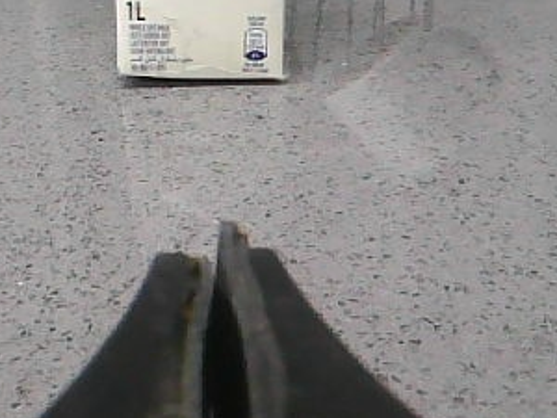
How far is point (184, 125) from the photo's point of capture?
36.7 cm

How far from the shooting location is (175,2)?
15.02 inches

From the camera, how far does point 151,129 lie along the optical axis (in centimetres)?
36.4

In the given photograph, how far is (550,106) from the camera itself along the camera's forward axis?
38.5cm

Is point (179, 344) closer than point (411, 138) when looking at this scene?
Yes

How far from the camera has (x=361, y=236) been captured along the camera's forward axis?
0.969 feet

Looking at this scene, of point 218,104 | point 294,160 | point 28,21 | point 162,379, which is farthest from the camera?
point 28,21

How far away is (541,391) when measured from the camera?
23.6 centimetres

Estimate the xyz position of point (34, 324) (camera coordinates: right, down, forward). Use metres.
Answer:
(-0.068, 0.032, 0.255)

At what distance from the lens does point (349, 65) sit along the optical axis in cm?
42.4

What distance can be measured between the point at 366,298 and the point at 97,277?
80 millimetres

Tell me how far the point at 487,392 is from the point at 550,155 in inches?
5.43

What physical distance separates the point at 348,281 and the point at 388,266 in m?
0.01

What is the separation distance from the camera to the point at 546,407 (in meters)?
0.23

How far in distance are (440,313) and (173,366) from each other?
0.18 meters

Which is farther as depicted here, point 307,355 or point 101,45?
point 101,45

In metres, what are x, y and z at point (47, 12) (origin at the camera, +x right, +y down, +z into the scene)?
(-0.131, -0.111, 0.499)

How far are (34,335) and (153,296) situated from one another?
0.15 metres

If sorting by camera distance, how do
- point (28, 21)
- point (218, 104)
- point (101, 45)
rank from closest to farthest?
1. point (218, 104)
2. point (101, 45)
3. point (28, 21)

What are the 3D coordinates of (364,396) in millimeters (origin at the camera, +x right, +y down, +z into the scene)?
(7, 16, 84)

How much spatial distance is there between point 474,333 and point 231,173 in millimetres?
113

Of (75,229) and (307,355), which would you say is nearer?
(307,355)

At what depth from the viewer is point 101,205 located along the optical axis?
0.31m
